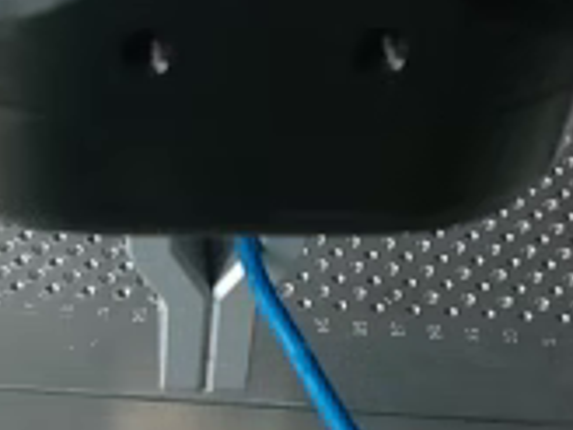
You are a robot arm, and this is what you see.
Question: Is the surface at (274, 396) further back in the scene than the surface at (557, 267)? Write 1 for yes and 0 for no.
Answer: 0

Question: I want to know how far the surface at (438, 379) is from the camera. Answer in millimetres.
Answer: 565

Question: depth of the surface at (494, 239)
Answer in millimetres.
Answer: 646

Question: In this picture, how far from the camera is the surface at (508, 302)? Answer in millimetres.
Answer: 610

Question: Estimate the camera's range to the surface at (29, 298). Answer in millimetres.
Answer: 566

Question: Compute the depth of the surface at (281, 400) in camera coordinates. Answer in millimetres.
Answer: 540

